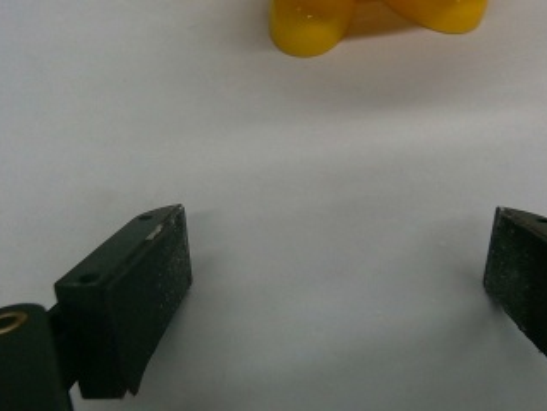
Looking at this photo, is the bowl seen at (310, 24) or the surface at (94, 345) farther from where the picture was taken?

It's the bowl seen at (310, 24).

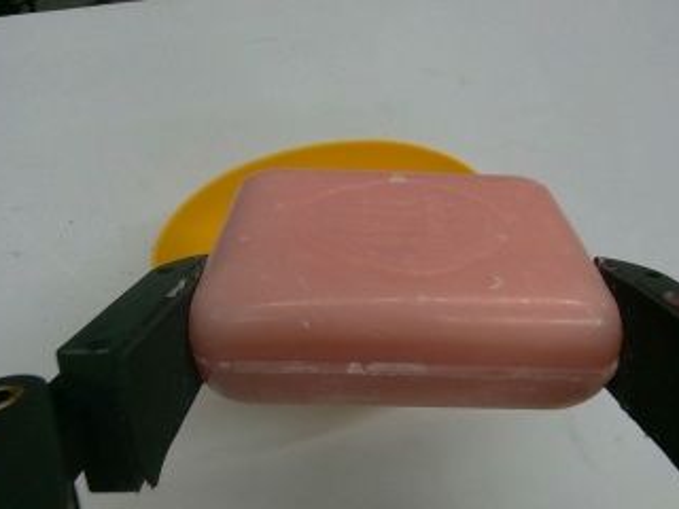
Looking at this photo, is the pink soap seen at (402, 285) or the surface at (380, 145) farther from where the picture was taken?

It's the surface at (380, 145).

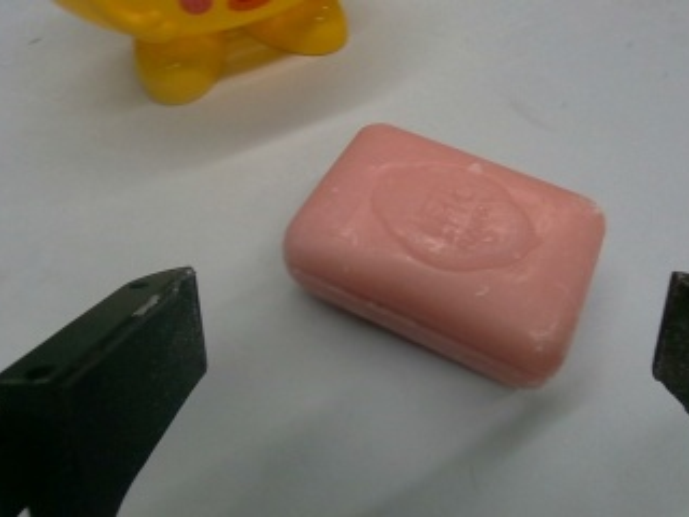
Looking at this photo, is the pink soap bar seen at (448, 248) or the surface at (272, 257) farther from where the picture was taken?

It's the surface at (272, 257).

